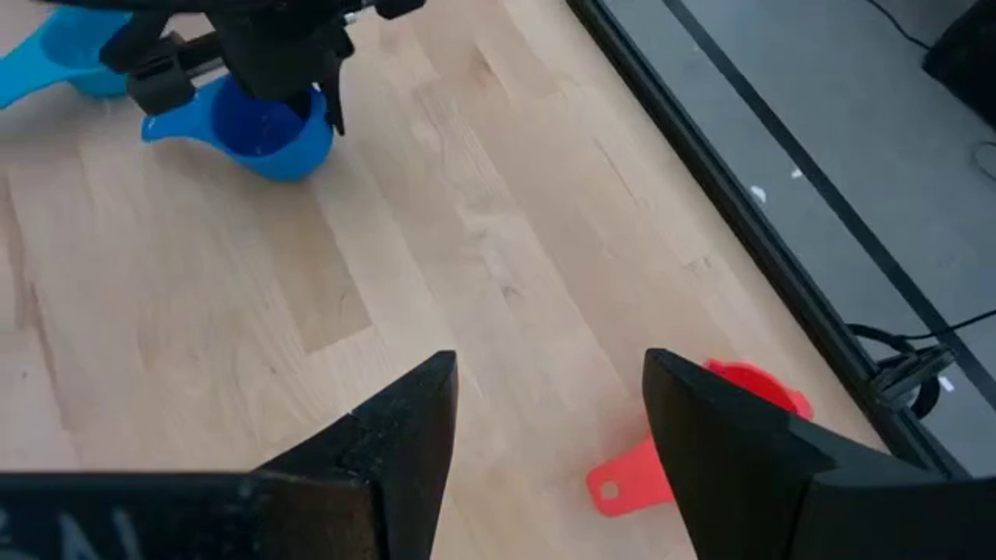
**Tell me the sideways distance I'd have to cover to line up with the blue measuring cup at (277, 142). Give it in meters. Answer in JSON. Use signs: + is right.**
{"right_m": -0.176}

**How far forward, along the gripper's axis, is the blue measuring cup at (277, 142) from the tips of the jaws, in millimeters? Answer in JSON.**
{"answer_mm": 286}

